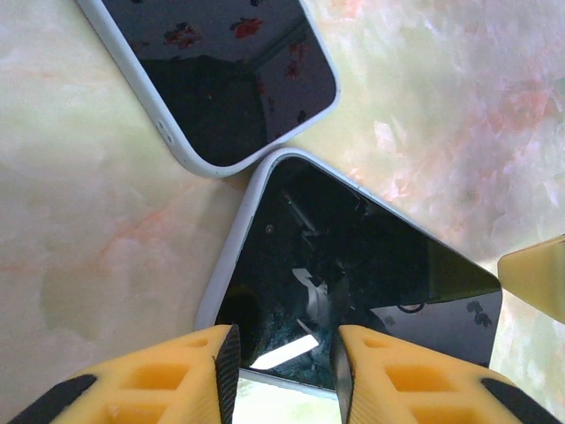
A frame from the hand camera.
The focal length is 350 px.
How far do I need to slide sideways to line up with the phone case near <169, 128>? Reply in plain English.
With respect to the gripper tips, the lateral displacement of the phone case near <169, 128> is 34 millimeters to the left.
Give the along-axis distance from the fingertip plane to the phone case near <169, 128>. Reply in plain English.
In the pointing direction, the distance still to close between the jaws and the phone case near <169, 128> is 30 millimeters.
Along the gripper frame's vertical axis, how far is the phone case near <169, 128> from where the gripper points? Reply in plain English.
In the gripper's frame, the phone case near <169, 128> sits relative to its pointing line, up or down, at 45 millimeters up.
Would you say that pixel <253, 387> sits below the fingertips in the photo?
Yes.
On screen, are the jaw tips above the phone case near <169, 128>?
No.
